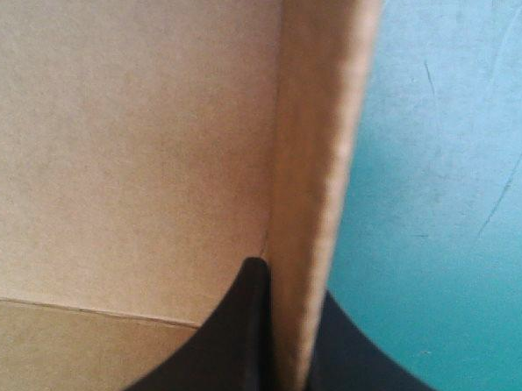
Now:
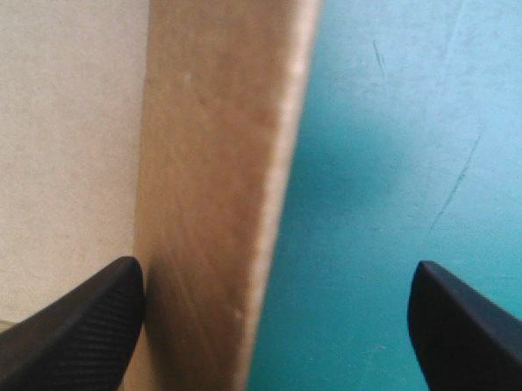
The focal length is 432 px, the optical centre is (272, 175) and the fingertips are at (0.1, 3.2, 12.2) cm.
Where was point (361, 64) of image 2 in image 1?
[412, 81]
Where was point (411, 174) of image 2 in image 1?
[459, 184]
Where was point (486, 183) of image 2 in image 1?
out of view
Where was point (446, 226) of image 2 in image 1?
[491, 235]
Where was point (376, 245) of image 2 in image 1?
[424, 252]
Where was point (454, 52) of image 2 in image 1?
[500, 71]
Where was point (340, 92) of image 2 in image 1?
[393, 107]
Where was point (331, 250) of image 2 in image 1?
[380, 255]
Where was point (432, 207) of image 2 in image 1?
[479, 216]
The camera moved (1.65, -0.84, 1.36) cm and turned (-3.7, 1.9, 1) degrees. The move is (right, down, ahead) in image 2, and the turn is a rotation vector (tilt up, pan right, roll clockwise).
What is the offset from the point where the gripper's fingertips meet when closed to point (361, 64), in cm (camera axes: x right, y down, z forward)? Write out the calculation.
In image 1: (412, 81)
Lens distortion: small
Without the rotation = (412, 81) rotated by (3.7, -1.9, -1) degrees = (397, 50)
Parallax in x = 397 − 361 = 36 px
Pixels from centre = 397 − 272 = 125 px
Depth = (focal length × move right − pixels from centre × move ahead) / parallax = (432 × 1.65 − 125 × 1.36) / 36 = (712.8 − 170) / 36 = 542.8 / 36 = 15.1 cm
Right of the camera = (x − centre x) × depth / focal length = (361 − 272) × 15.1 / 432 = 3.1 cm
Down from the camera = (y − centre y) × depth / focal length = (64 − 175) × 15.1 / 432 = -3.9 cm
From the fingertips = (right, down, depth) − fingertips = (3.1, -3.9, 15.1) − (0.1, 3.2, 12.2) = (3.0, -7.1, 2.9) cm
Between the fingers? no
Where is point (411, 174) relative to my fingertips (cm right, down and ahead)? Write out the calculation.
In image 1: (459, 184)
Lens distortion: small
Without the rotation = (459, 184) rotated by (3.7, -1.9, -1) degrees = (442, 153)
Parallax in x = 442 − 411 = 31 px
Pixels from centre = 442 − 272 = 170 px
Depth = (focal length × move right − pixels from centre × move ahead) / parallax = (432 × 1.65 − 170 × 1.36) / 31 = (712.8 − 231.2) / 31 = 481.6 / 31 = 15.5 cm
Right of the camera = (x − centre x) × depth / focal length = (411 − 272) × 15.5 / 432 = 5.0 cm
Down from the camera = (y − centre y) × depth / focal length = (174 − 175) × 15.5 / 432 = 0.0 cm
From the fingertips = (right, down, depth) − fingertips = (5.0, 0.0, 15.5) − (0.1, 3.2, 12.2) = (4.9, -3.2, 3.3) cm
Between the fingers? no
